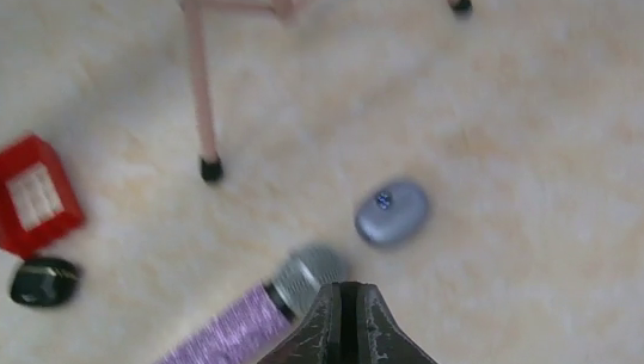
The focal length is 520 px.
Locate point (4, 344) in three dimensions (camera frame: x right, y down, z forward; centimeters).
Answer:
(-26.9, 13.9, 45.0)

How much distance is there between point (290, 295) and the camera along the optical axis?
1.235 feet

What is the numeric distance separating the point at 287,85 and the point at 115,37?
8.29 inches

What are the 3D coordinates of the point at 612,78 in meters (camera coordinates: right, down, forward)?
(0.264, -0.095, 0.455)

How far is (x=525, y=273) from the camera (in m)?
0.39

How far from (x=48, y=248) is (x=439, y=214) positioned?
35.1cm

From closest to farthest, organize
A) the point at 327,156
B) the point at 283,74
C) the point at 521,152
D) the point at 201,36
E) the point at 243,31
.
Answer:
the point at 201,36, the point at 521,152, the point at 327,156, the point at 283,74, the point at 243,31

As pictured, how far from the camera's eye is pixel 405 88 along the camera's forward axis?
1.609ft

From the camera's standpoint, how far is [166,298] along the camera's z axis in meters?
0.44

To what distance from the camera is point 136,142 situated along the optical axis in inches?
20.47

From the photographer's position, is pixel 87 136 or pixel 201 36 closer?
pixel 201 36

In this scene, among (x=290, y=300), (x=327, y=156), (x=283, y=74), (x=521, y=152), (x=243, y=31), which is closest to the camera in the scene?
(x=290, y=300)

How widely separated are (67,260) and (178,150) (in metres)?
0.14

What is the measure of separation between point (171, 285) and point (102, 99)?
0.734 ft

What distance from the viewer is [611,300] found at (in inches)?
14.54

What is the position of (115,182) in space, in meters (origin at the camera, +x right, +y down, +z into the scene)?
(-0.193, 0.001, 0.504)

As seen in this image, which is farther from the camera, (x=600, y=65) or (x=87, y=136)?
(x=87, y=136)

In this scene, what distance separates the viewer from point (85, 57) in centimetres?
58.4

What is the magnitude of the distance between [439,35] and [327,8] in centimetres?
12.1

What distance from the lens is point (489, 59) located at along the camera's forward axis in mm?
489

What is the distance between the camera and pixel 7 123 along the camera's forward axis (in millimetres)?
562

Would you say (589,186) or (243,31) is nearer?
(589,186)

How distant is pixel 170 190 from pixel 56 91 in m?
0.19
